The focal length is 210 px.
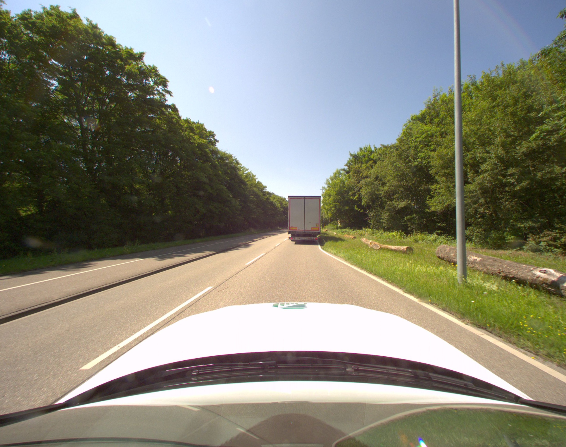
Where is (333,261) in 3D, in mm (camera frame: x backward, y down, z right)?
(-8531, 1577, 1887)

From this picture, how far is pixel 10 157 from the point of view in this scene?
11.2 metres

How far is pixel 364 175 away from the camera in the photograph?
91.1ft

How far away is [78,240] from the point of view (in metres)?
14.4

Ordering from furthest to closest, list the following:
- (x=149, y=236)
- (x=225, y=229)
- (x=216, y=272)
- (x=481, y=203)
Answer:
(x=225, y=229) → (x=149, y=236) → (x=481, y=203) → (x=216, y=272)

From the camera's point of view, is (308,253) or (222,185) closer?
(308,253)

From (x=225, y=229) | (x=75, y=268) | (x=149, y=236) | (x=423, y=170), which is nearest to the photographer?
(x=75, y=268)

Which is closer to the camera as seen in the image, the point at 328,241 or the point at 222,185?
the point at 328,241

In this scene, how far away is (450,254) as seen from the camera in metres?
6.74

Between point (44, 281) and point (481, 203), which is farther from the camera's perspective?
point (481, 203)

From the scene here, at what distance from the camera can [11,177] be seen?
45.5ft

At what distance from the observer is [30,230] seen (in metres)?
12.4

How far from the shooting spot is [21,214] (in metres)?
11.5

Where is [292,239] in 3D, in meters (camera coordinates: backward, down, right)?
(-16.39, 1.34, 0.44)

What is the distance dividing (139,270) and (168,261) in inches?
82.4

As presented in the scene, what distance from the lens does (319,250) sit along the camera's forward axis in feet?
40.9

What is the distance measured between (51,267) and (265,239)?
1692 cm

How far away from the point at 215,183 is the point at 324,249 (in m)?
18.2

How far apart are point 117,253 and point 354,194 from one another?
30467 mm

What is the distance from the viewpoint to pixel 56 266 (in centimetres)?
851

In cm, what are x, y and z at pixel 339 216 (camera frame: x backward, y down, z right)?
(-3503, -94, 864)

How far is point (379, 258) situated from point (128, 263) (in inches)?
410

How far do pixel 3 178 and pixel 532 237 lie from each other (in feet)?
81.6
